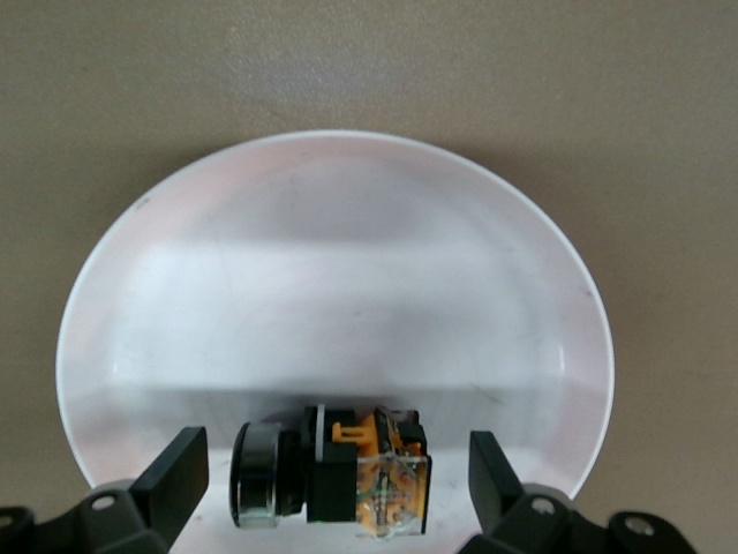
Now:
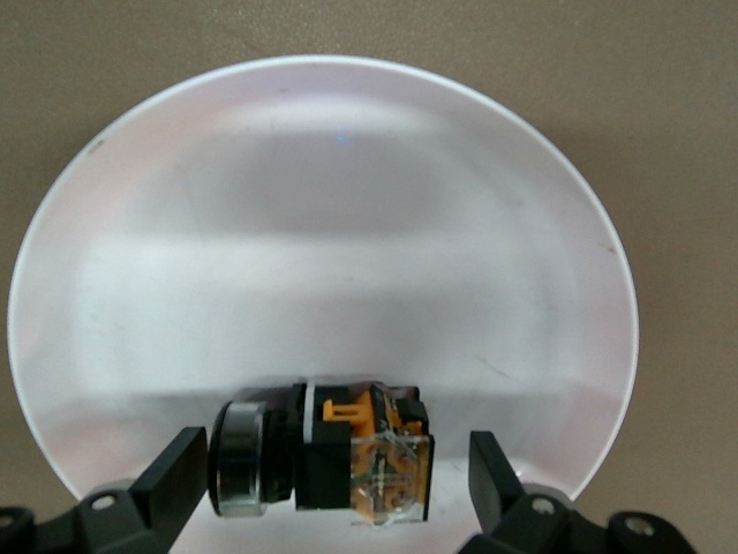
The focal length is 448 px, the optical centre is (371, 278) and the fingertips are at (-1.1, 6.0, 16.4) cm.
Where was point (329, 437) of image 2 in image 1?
[338, 456]
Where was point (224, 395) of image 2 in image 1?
[237, 405]
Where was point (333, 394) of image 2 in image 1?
[341, 416]
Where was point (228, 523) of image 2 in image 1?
[245, 533]
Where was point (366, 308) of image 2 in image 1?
[368, 331]
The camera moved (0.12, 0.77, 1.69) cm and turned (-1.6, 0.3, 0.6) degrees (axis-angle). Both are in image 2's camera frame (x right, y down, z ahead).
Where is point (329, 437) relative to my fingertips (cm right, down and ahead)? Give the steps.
In image 1: (338, 456)
Lens distortion: small
Corrected for the turn = (338, 456) rotated by (1.6, -0.3, -0.6) degrees = (338, 442)
Parallax in x = 338 - 329 = 9 px, too small to triangulate
Estimated depth ≈ 13.2 cm
Right of the camera = (x - centre x) · depth / focal length = (329 - 371) · 13.2 / 448 = -1.2 cm
Down from the camera = (y - centre y) · depth / focal length = (437 - 278) · 13.2 / 448 = 4.7 cm
From the fingertips = (right, down, depth) - fingertips = (-1.2, 4.7, 13.2) - (-1.1, 6.0, 16.4) = (-0.1, -1.3, -3.2) cm
If I closed now, would that point be between the fingertips? maybe
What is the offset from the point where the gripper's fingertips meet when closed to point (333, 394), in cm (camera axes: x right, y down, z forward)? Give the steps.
In image 1: (341, 416)
Lens distortion: small
Corrected for the turn = (341, 416) rotated by (1.6, -0.3, -0.6) degrees = (340, 403)
Parallax in y = 403 - 394 = 9 px, too small to triangulate
Estimated depth ≈ 14.8 cm
Right of the camera = (x - centre x) · depth / focal length = (333 - 371) · 14.8 / 448 = -1.3 cm
Down from the camera = (y - centre y) · depth / focal length = (394 - 278) · 14.8 / 448 = 3.8 cm
From the fingertips = (right, down, depth) - fingertips = (-1.3, 3.8, 14.8) - (-1.1, 6.0, 16.4) = (-0.2, -2.2, -1.6) cm
If I closed now, would that point be between the fingertips? no
